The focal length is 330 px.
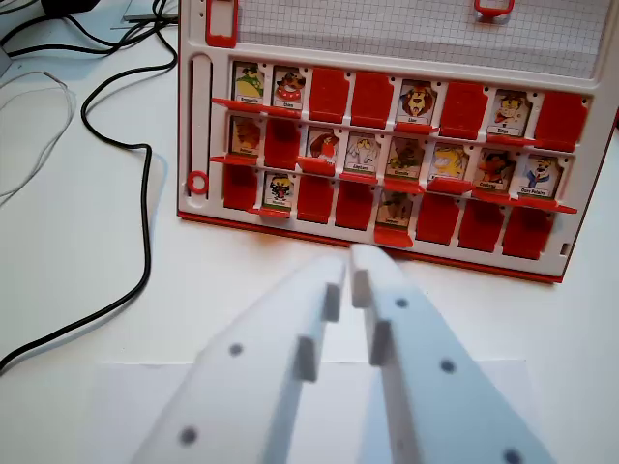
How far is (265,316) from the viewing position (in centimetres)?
7.6

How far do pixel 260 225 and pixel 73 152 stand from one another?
21.8 cm

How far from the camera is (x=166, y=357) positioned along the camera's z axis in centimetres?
23.4

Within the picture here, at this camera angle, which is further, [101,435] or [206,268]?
[206,268]

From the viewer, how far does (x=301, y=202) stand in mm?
268

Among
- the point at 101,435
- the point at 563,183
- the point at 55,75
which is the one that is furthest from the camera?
the point at 55,75

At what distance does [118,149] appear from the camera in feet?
1.117

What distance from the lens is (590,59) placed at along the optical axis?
0.211 meters

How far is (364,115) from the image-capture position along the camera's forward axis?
0.791ft

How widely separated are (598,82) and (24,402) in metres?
0.431

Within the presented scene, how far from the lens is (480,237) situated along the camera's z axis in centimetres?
25.5

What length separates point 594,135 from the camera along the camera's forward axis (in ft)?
0.728

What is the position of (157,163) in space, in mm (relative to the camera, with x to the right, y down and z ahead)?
(-153, -58, 329)

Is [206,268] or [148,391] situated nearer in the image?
[148,391]

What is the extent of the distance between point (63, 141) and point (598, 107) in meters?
0.464

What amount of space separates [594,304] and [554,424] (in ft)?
0.321

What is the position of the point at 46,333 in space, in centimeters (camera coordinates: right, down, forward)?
(-19.5, 8.2, 24.5)
